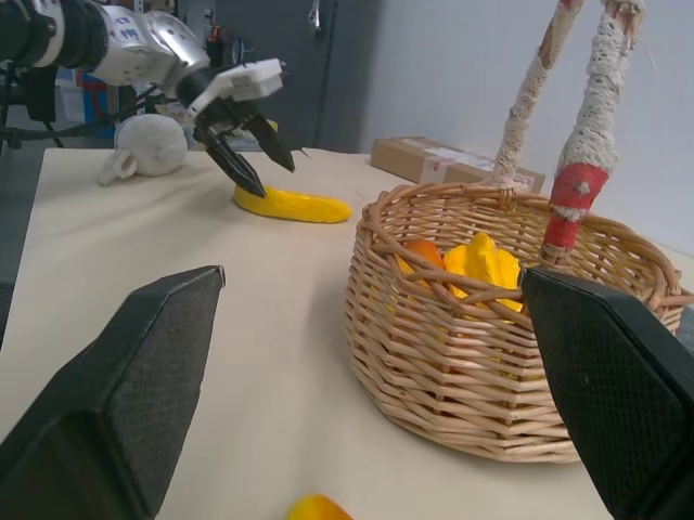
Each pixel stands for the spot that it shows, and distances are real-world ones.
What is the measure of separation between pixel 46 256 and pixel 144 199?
0.16m

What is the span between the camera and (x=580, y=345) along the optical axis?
76mm

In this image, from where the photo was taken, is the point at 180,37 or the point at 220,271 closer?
the point at 220,271

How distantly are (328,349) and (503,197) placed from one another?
7.48 inches

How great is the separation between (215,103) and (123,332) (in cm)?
39.0

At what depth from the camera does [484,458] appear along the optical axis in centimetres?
22.7

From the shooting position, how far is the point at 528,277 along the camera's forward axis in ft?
0.33

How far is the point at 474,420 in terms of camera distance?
215 mm

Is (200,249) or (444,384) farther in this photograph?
(200,249)

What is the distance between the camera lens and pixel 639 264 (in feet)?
0.91

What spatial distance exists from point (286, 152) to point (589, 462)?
45.7 cm

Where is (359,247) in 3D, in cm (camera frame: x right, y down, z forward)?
(1.1, -0.6, 25.8)

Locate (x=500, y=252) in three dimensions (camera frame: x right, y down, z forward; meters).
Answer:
(0.121, -0.004, 0.327)

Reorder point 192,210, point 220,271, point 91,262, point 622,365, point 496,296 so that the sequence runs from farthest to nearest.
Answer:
1. point 192,210
2. point 91,262
3. point 496,296
4. point 220,271
5. point 622,365

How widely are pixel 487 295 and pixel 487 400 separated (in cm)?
5.5

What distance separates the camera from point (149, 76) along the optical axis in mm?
423

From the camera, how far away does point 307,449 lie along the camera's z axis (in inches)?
8.80

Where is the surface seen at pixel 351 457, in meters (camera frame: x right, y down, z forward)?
(0.005, 0.103, 0.222)

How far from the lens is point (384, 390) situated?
23.9cm

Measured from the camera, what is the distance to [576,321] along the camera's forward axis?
0.08 meters

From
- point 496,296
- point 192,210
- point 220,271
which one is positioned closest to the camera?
point 220,271

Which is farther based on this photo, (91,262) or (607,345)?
(91,262)
